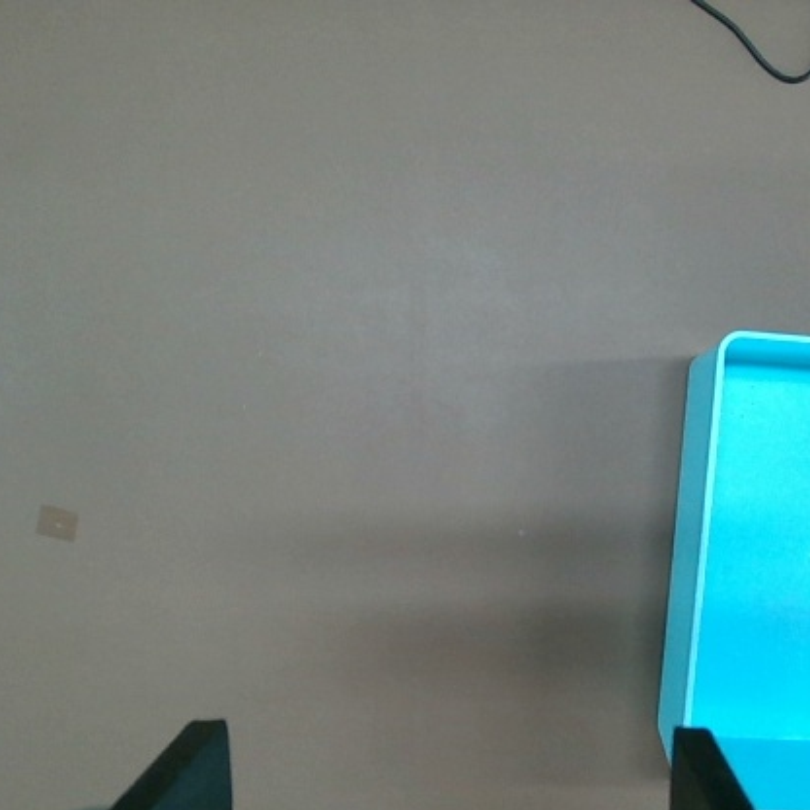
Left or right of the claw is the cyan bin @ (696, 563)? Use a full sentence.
Aligning the TCP with the cyan bin @ (696, 563) requires a shift to the right.
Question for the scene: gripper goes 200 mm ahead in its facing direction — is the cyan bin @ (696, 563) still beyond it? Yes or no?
yes
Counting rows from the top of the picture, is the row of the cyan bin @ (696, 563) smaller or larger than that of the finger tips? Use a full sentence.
The row number is smaller for the cyan bin @ (696, 563).
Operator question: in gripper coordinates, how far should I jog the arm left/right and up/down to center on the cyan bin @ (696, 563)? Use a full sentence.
The alignment correction needed for the cyan bin @ (696, 563) in the gripper's own frame is 139 mm right and 41 mm down.
